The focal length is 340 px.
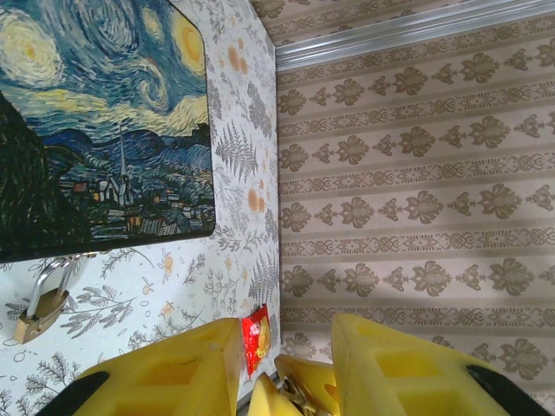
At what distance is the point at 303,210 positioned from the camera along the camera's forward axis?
76.1cm

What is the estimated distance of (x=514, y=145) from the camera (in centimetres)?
64.8

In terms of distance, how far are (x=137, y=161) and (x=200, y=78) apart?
114 mm

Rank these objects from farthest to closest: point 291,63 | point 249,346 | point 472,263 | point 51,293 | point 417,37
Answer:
point 291,63 > point 417,37 > point 472,263 > point 249,346 > point 51,293

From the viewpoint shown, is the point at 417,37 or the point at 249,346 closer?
the point at 249,346

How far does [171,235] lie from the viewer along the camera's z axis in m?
0.228

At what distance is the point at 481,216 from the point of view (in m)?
0.644

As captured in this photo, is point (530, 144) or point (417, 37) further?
point (417, 37)

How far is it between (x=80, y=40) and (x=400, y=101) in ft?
2.258

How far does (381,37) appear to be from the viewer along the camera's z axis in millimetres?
756

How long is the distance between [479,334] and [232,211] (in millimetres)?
500

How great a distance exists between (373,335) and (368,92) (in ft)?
2.513

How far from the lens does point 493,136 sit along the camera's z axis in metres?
0.662

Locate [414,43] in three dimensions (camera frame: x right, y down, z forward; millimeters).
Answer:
(298, -368, 747)

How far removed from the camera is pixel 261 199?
2.072ft

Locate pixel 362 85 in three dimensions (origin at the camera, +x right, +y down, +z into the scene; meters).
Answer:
(0.187, -0.282, 0.770)

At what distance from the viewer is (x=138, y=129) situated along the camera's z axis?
206 mm
